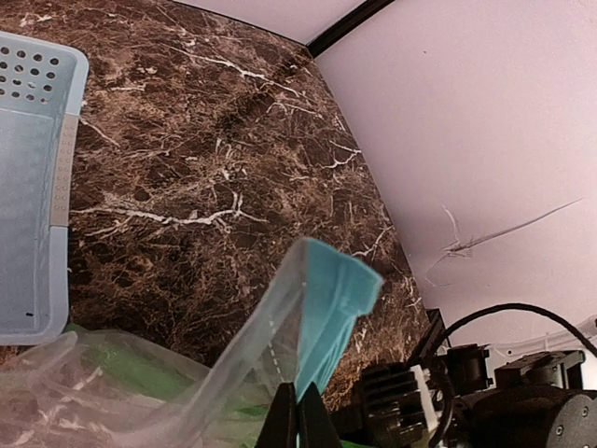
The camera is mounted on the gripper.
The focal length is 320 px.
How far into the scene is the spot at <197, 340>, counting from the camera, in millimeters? In this image, the depth of the spot at <197, 340> is roughly 272 millimeters.
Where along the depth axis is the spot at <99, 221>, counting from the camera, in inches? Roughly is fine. From where the picture was taken, the spot at <99, 221> is about 10 inches away.
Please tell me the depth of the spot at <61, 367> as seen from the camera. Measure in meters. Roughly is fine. The estimated depth of the spot at <61, 367> from the camera is 0.17 meters.
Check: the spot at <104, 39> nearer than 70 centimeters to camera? Yes.
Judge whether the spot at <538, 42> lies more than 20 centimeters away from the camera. Yes.
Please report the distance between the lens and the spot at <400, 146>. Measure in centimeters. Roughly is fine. In this image, the depth of the spot at <400, 146> is roughly 69 centimeters.
